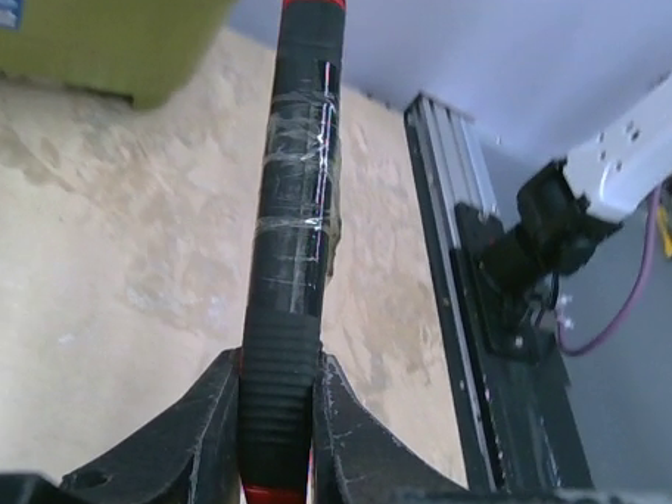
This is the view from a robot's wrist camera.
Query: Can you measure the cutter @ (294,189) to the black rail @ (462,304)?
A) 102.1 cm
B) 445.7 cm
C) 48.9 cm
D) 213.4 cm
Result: C
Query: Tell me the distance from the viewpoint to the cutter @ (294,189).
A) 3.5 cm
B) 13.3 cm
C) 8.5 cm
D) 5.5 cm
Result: B
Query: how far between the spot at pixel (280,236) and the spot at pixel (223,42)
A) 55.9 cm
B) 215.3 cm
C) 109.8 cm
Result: A
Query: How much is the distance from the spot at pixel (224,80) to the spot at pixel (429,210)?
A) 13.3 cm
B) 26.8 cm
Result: B
